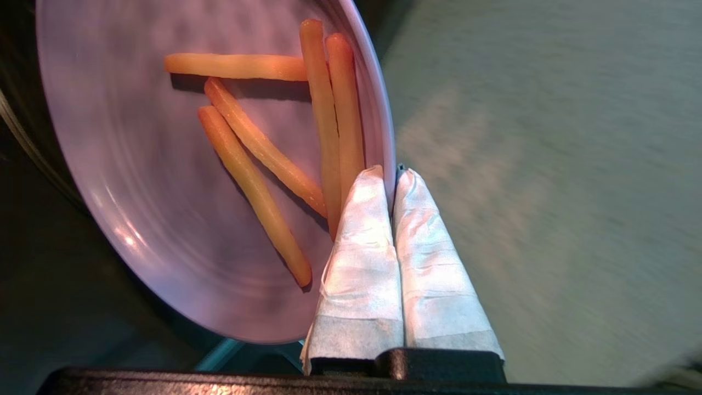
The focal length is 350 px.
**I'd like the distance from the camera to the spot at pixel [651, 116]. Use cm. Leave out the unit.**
16.9

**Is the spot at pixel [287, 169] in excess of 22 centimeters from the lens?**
no

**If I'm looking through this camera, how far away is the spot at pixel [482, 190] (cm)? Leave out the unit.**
20.8

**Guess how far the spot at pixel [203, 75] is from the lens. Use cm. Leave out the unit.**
17.1

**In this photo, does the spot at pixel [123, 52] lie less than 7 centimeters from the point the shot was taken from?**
no

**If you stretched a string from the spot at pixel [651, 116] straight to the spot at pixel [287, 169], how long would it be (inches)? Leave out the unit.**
7.0

